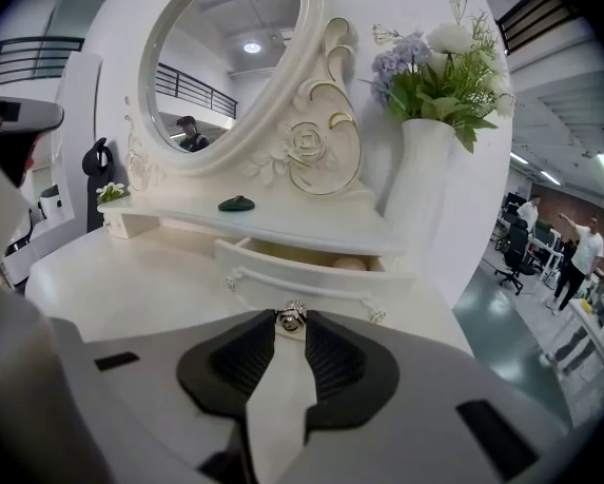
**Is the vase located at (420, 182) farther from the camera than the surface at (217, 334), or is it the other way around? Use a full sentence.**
Of the vase located at (420, 182) and the surface at (217, 334), the one sitting further away is the vase located at (420, 182).

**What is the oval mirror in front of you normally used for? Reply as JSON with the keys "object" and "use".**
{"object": "mirror", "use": "looking at your own reflection, such as when grooming or dressing"}

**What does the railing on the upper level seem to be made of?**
The railing seems to be made of dark metal.

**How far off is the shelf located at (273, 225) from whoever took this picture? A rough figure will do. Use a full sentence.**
From where the picture was taken, the shelf located at (273, 225) is about 18 cm away.

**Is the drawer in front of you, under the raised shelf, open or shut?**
The drawer is partly open.

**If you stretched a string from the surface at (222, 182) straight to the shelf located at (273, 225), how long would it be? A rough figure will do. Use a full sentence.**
The shelf located at (273, 225) lies at a distance from the surface at (222, 182) of about 19 cm.

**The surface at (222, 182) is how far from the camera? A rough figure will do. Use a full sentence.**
Measured from the camera, the surface at (222, 182) is 29 cm away.

